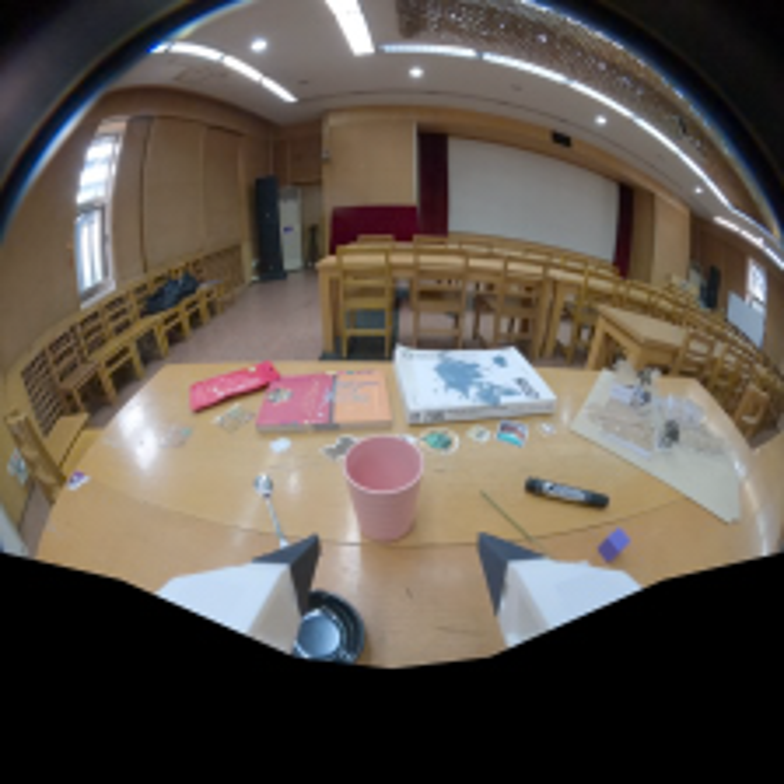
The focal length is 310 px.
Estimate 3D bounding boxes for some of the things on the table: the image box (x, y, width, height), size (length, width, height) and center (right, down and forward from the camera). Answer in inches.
- purple cube: [598, 528, 32, 32]; [1.8, 0.9, 1.1]; [10.9, 7.6, 10.3] in
- pink cup: [343, 438, 81, 104]; [3.1, 3.0, 4.0]; [-0.4, 4.4, 12.6] in
- black marker: [525, 480, 84, 28]; [5.1, 0.7, 0.8]; [9.3, 5.6, 13.8] in

